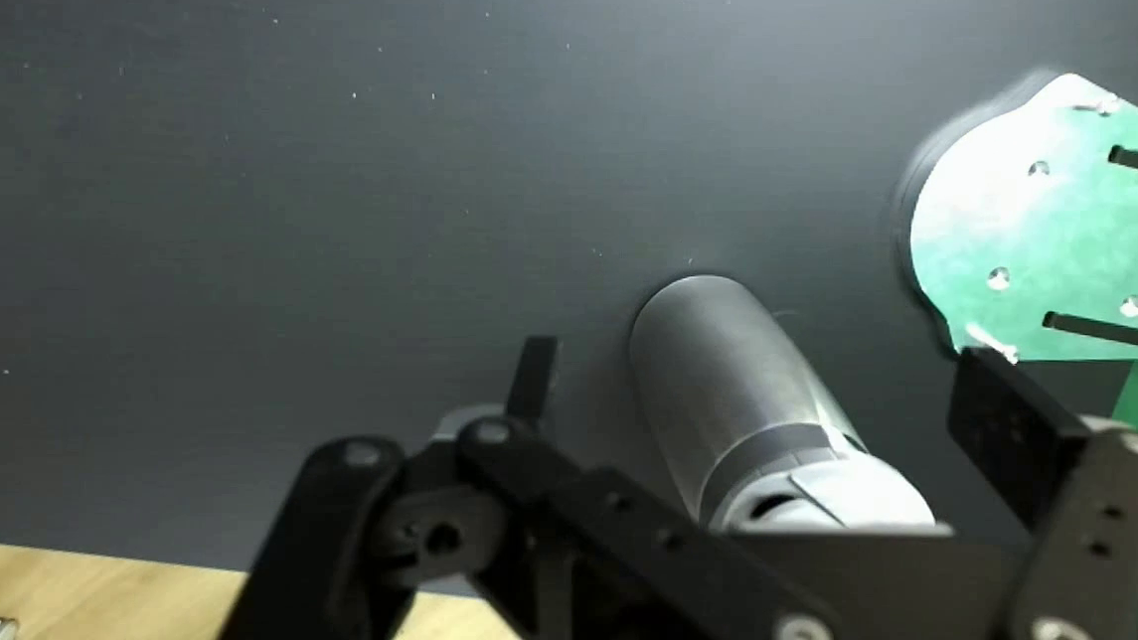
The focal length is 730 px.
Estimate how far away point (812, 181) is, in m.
0.47
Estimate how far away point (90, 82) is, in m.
0.41
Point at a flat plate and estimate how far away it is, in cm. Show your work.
Pixel: (1076, 242)
Edge pixels: (1075, 361), (1079, 75)
Span in pixels = √((1079 - 1075)² + (361 - 75)²) = 286 px
Actual span ≈ 19.1 cm
Distance from the camera = focal length · actual span / span in pixels = 730 · 19.1 / 286 = 48.8 cm
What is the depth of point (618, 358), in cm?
49.0
